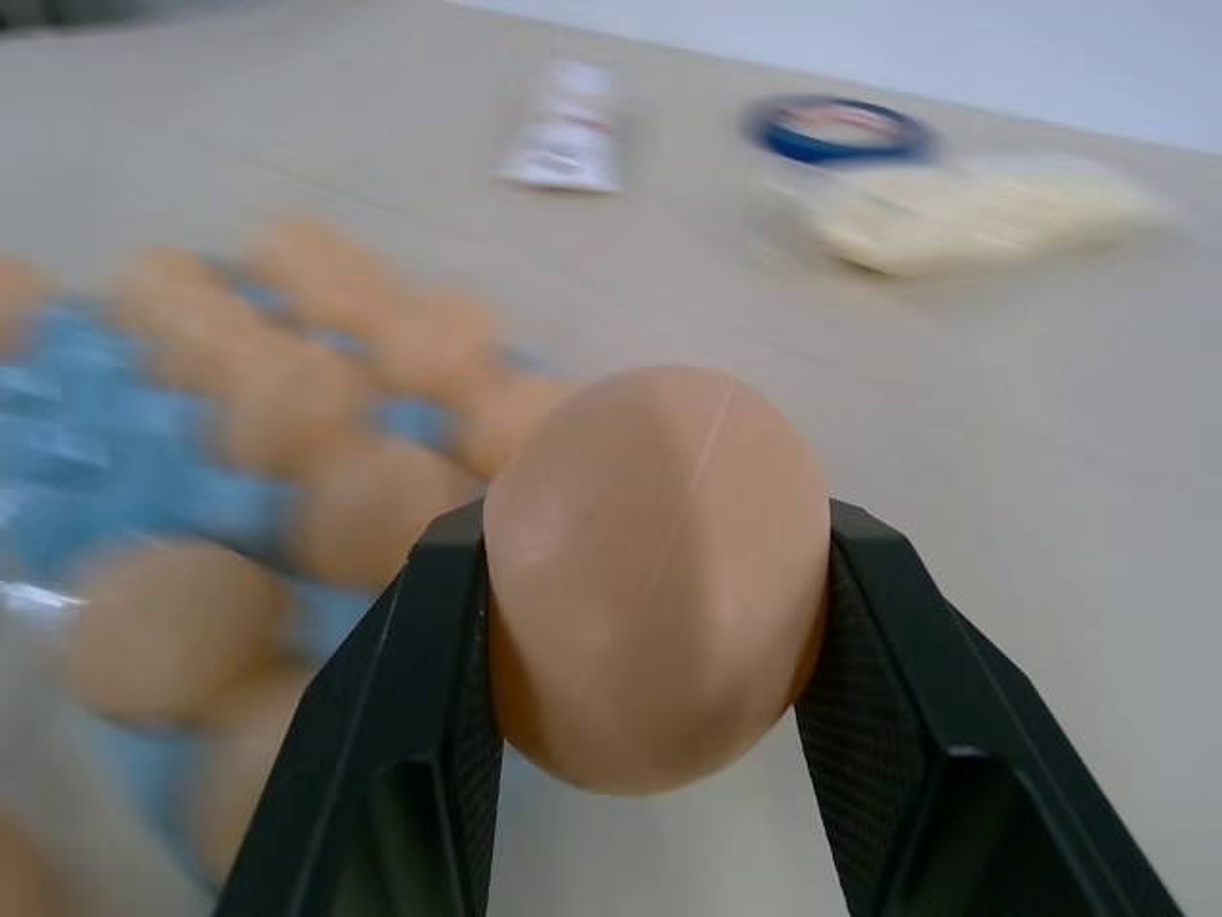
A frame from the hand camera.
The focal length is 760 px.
**Question:** Any idea how wide the egg @ 659,516 is?
**Answer:** 0.033 metres

